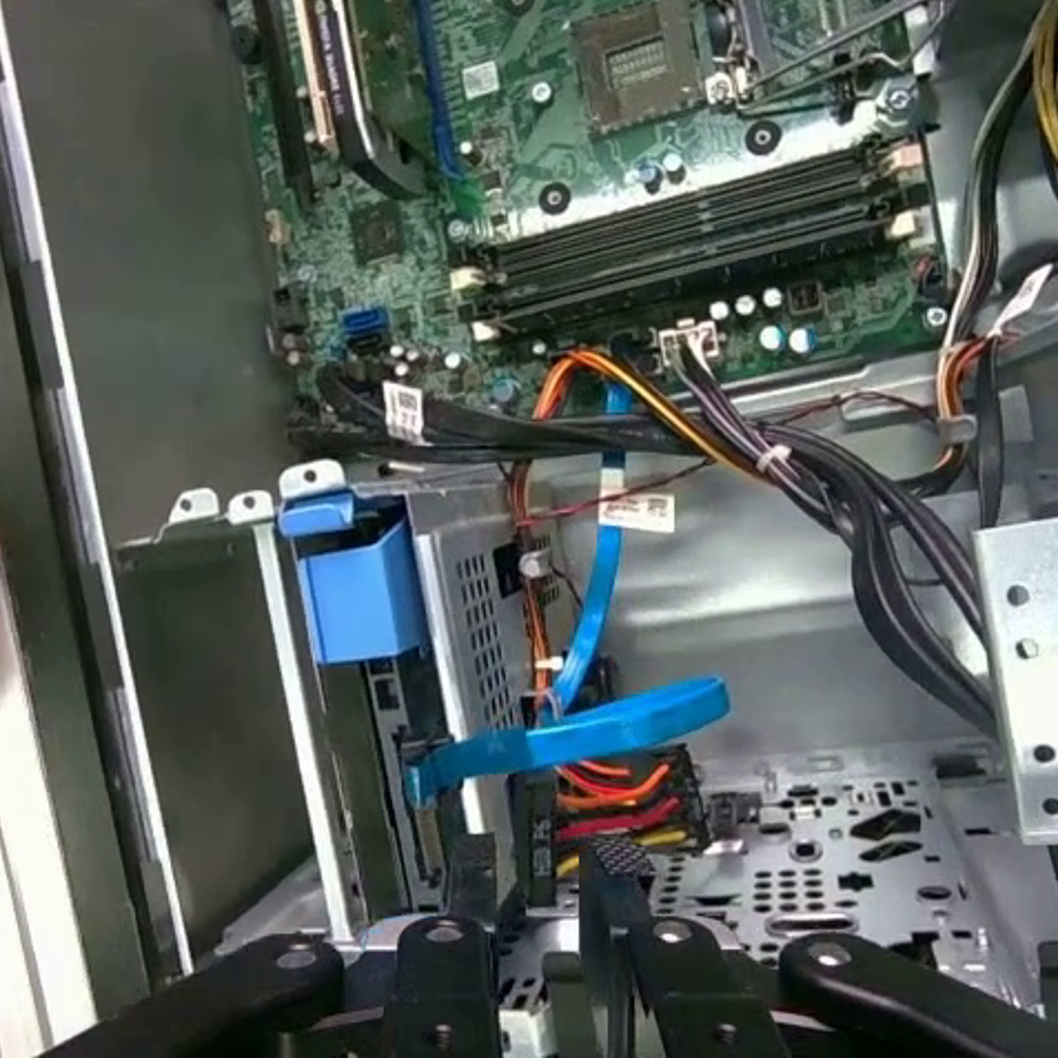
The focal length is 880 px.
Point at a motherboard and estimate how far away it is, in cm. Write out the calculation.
Location: (513, 180)
Edge pixels: (267, 202), (930, 202)
Apparent span = 930 - 267 = 663 px
Real span ~ 24.8 cm
Depth = focal length * real span / apparent span = 880 * 24.8 / 663 = 32.9 cm
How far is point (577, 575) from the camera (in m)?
0.34
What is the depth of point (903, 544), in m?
0.23
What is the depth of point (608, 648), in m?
0.35
